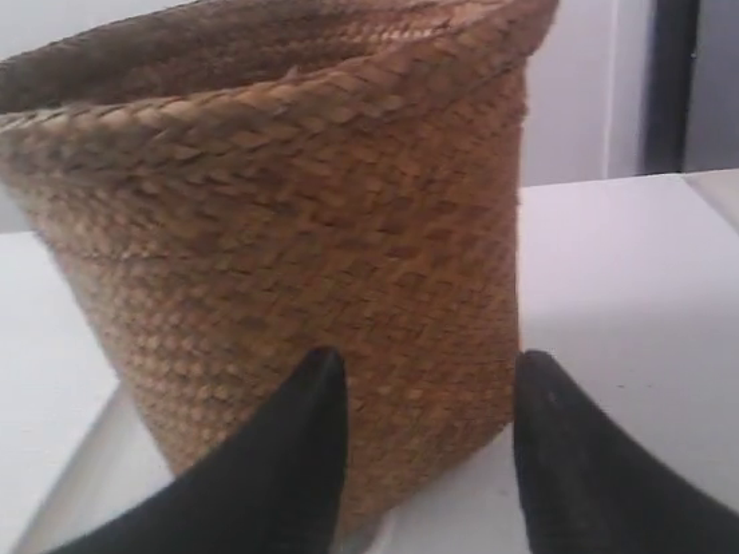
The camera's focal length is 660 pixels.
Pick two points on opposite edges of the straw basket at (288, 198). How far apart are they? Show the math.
Physical span ≈ 18.6 cm
Edges: (52, 253), (516, 253)
Span in pixels = 516 − 52 = 464 px
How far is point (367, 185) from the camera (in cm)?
22.1
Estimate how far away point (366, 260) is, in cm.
23.7
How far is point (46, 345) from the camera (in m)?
0.555
